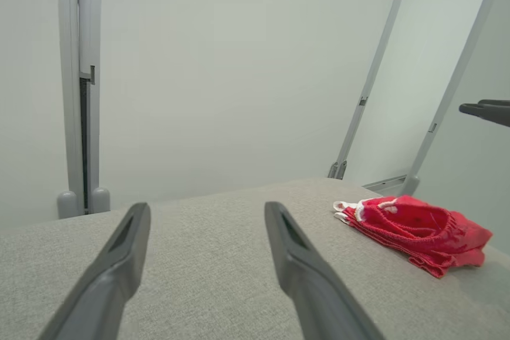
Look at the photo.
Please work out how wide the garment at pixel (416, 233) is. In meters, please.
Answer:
About 0.070 m
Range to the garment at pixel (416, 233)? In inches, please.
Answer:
About 14.0 in
